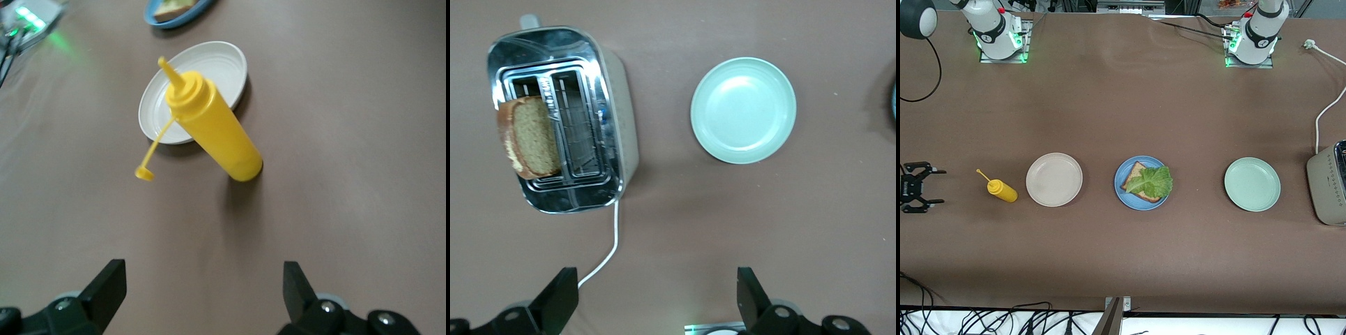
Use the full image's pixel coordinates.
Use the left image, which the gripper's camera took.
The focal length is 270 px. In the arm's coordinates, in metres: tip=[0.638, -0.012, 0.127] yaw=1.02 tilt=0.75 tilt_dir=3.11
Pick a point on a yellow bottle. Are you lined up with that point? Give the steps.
Yellow bottle: pixel (212, 129)
Going straight down, the gripper lands at: (269, 287)
Error right in the picture ≈ -0.004 m
Error up in the picture ≈ 0.117 m
Picture right, in the arm's axes = (cos(yaw), sin(yaw)) = (cos(1.02), sin(1.02)) = (0.523, 0.852)
Picture up, in the arm's axes = (-sin(yaw), cos(yaw)) = (-0.852, 0.523)
Move = error right * picture right + error up * picture up = -0.004 * (0.523, 0.852) + 0.117 * (-0.852, 0.523) = (-0.102, 0.058) m
New position = tip + move = (0.638, -0.012) + (-0.102, 0.058) = (0.536, 0.046) m
Length of the move = sqrt((-0.102)^2 + 0.058^2) = 0.117 m
Lined up (within 0.02 m)? 0.117 >= 0.02, so no
